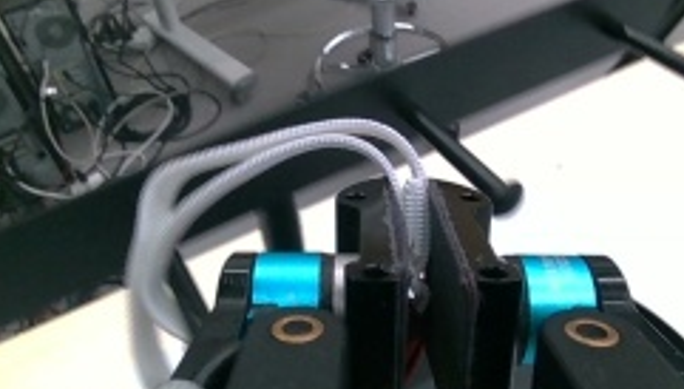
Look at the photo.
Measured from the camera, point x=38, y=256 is 4.8 in away.
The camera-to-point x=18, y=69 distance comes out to 51.8 in.
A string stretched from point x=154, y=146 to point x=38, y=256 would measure 57.4 in.
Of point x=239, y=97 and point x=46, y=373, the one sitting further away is point x=239, y=97.
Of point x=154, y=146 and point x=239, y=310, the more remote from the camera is point x=154, y=146.
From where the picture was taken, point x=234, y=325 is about 3.1 in away.
